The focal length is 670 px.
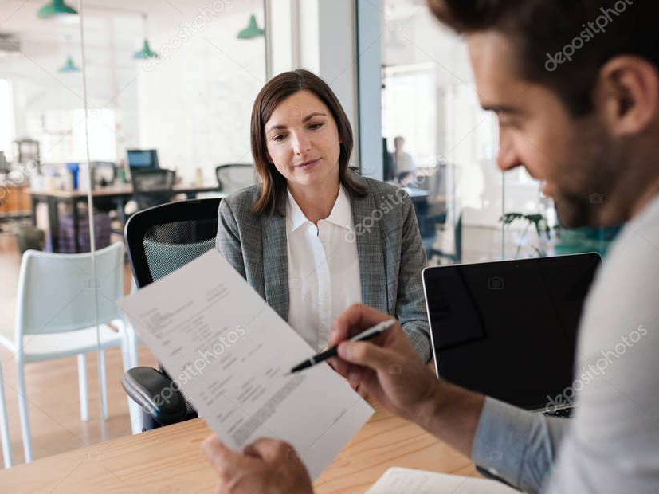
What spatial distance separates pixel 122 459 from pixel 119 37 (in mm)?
2329

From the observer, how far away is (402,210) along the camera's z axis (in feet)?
6.46

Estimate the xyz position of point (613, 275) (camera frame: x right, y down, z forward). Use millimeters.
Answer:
(221, 22, 510)

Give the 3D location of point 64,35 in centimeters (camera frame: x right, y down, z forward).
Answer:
(-112, -89, 285)

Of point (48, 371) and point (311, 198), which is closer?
point (311, 198)

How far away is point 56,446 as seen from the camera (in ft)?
9.70

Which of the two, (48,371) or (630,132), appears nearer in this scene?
(630,132)

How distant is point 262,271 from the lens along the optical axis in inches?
72.9

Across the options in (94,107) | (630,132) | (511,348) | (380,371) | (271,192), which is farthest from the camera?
(94,107)

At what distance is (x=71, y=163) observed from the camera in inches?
116

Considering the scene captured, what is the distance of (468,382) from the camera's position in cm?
120

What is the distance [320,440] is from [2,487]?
574 millimetres

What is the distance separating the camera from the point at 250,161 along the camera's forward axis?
3536 mm

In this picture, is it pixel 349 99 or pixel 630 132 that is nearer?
pixel 630 132

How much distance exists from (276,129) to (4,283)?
161cm

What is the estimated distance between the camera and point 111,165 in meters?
3.07

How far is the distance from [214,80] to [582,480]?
10.2ft

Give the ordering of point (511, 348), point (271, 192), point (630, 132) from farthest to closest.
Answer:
point (271, 192)
point (511, 348)
point (630, 132)

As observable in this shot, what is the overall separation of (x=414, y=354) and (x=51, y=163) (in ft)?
7.80

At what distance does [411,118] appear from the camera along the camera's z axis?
11.0 feet

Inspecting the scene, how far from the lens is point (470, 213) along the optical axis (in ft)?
10.8

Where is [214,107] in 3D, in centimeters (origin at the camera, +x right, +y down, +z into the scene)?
(-58, -71, 337)

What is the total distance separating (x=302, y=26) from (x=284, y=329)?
2.71m
